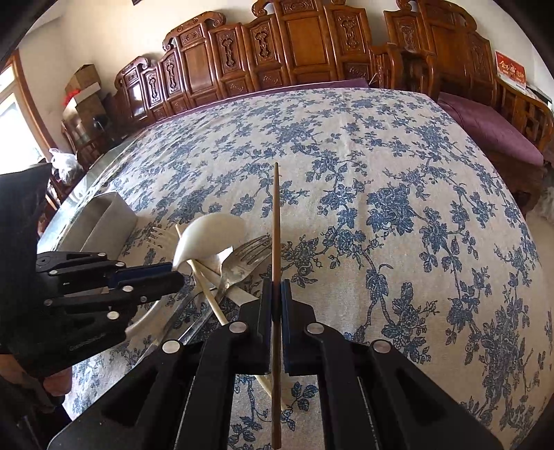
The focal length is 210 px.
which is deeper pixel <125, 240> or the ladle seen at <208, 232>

That's pixel <125, 240>.

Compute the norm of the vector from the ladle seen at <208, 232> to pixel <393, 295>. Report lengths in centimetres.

Straight line: 14.6 cm.

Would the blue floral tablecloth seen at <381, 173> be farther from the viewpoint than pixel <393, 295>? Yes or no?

yes

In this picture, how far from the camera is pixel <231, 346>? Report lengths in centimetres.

That's 6.8 cm.

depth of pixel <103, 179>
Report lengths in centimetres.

Roughly 48.1 cm.

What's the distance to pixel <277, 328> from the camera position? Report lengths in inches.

Its depth is about 3.9 in.

